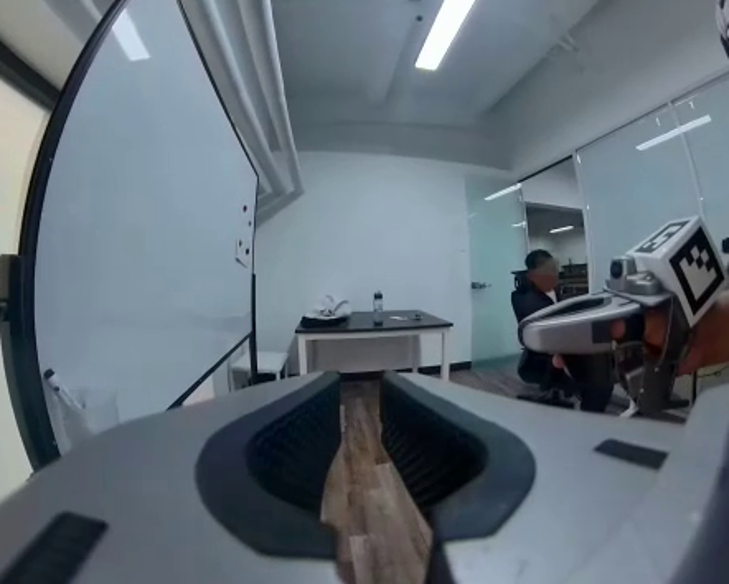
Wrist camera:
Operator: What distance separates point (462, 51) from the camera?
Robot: ~65.2 in
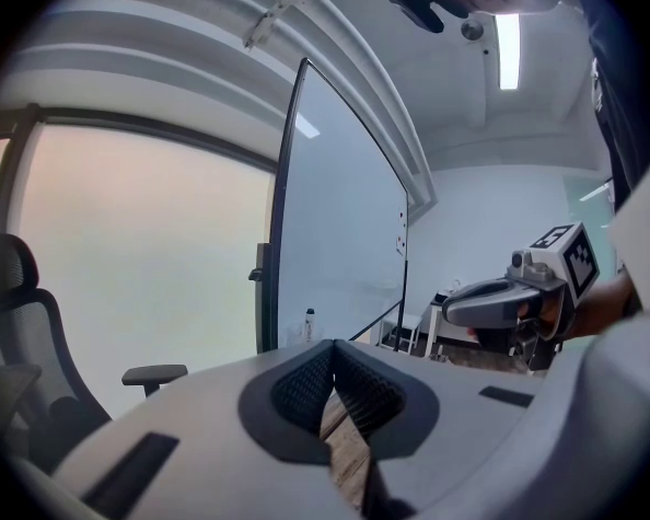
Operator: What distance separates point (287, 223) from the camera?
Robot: ~12.9 in
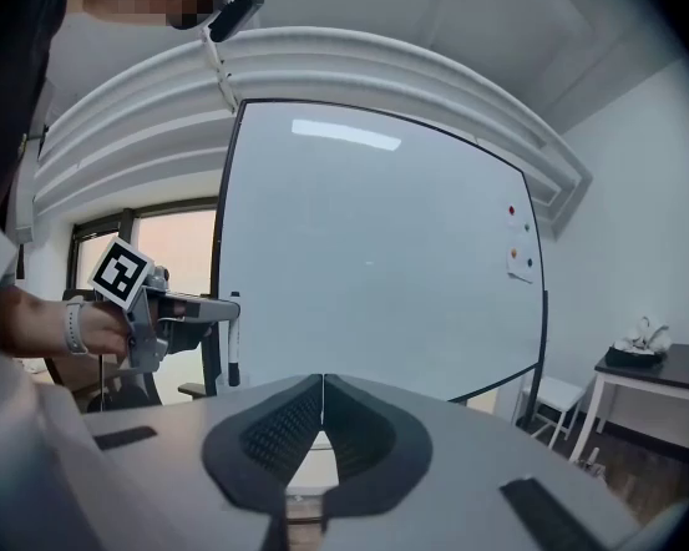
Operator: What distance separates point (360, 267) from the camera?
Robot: ~17.0 in
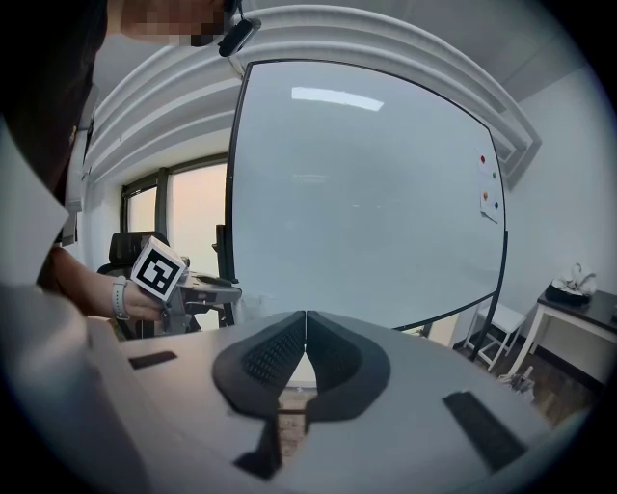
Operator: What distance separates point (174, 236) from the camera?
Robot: ~46.0 in
